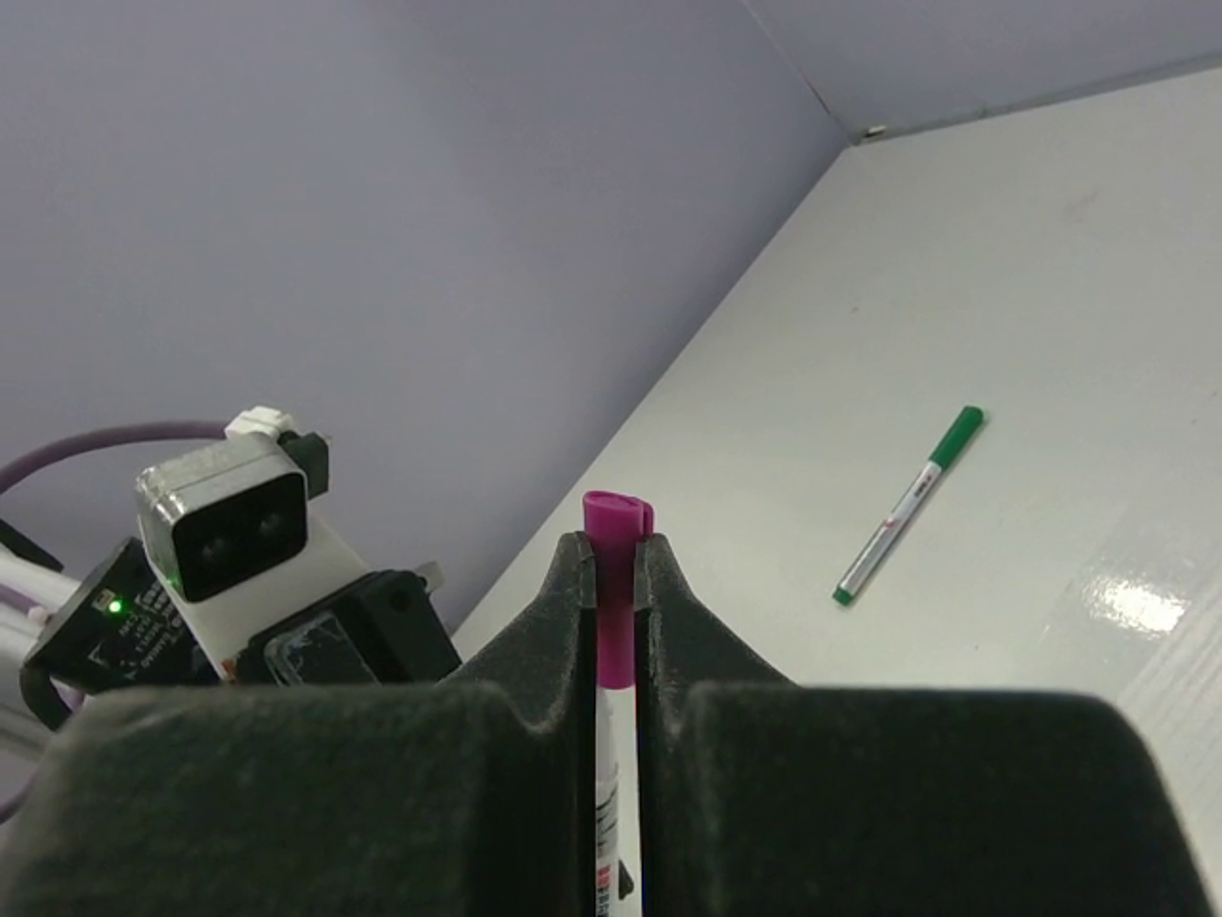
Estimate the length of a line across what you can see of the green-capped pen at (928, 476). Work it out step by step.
True size ≈ 14.3 cm
Edges: (837, 601), (979, 407)
Apparent size = √((979 − 837)² + (601 − 407)²) = 240 px
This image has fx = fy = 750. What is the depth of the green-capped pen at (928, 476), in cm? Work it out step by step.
Depth = focal length × true size ÷ apparent size = 750 × 14.3 ÷ 240 = 44.7 cm
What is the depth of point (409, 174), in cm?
72.5
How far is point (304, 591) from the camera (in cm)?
24.7
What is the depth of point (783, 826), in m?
0.031
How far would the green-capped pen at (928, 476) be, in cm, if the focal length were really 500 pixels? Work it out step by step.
Depth = focal length × true size ÷ apparent size = 500 × 14.3 ÷ 240 = 29.8 cm
